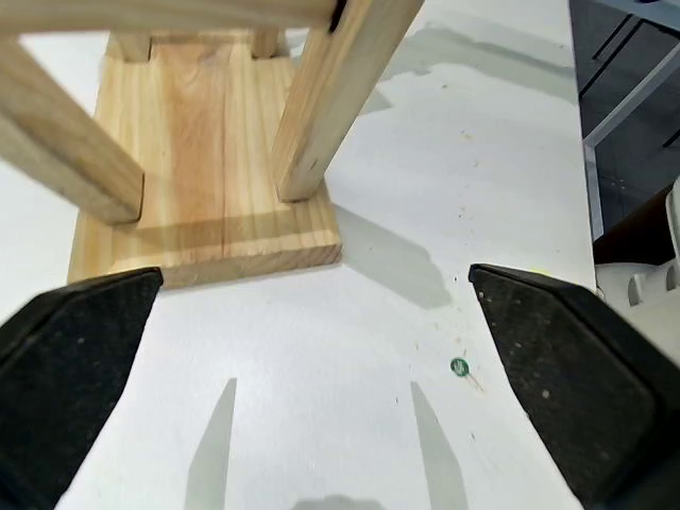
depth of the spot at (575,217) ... 24.4cm
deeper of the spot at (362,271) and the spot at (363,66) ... the spot at (362,271)
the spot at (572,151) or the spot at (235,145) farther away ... the spot at (572,151)
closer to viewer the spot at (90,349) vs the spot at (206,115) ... the spot at (90,349)
